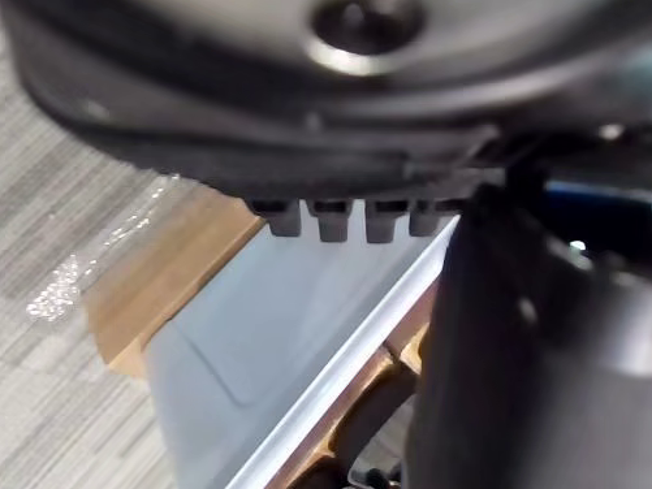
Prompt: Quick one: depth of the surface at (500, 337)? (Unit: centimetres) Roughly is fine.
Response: Roughly 5 centimetres.

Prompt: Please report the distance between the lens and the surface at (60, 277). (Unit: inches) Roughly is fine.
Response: Its depth is about 30 inches.

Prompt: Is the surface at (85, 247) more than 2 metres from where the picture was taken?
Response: No

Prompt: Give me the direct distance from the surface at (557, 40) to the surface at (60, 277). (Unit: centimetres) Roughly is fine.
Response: It comes to 88 centimetres.

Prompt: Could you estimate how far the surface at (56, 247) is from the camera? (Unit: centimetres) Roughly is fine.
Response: 72 centimetres.

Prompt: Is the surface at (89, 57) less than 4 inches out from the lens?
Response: Yes

